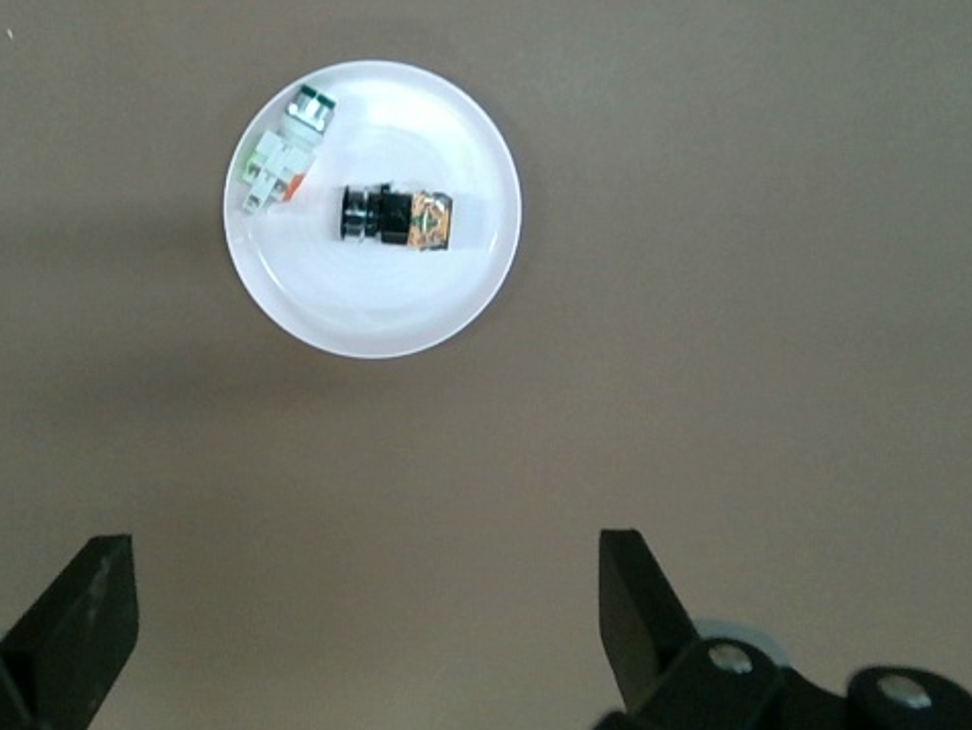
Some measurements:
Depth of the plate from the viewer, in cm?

The depth at the plate is 50.9 centimetres.

